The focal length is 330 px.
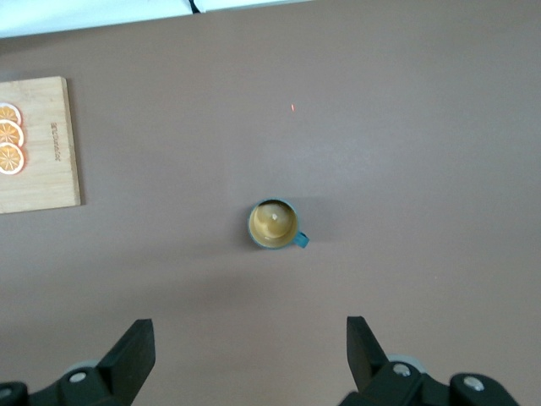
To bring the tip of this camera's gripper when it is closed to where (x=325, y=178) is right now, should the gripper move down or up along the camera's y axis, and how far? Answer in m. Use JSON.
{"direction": "up", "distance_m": 0.107}

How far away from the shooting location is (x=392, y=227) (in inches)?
23.75

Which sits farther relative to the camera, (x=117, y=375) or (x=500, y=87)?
(x=500, y=87)

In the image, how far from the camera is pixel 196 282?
612mm

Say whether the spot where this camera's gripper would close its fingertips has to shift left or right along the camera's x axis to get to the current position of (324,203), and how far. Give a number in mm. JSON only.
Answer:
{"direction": "right", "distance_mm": 106}

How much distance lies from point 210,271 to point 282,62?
408mm

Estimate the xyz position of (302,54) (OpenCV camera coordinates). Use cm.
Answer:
(5.4, -27.4, 59.7)

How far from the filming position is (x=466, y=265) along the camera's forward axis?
60.3cm

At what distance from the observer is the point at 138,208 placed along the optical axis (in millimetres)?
610

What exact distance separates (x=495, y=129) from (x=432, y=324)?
378mm

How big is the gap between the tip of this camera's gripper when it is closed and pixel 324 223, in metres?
0.454

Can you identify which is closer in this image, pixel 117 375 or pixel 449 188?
pixel 117 375

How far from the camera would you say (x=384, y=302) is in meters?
0.607

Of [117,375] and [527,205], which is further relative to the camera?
[527,205]

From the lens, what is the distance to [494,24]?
0.589 metres

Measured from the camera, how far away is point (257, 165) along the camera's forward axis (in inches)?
23.78

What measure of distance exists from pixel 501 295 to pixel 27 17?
1.017m

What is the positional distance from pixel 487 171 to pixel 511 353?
0.343 m

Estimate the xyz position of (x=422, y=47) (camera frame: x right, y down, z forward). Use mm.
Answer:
(274, -286, 593)

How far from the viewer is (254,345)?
0.614 m

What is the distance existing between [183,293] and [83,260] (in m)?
0.201

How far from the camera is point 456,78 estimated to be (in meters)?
0.593

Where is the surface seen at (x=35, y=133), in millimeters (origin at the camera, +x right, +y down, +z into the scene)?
(-432, -130, 591)

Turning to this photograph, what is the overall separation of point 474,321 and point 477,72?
461 millimetres

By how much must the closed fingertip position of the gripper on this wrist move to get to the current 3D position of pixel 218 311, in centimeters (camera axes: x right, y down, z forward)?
(-9.1, 14.2, 44.9)
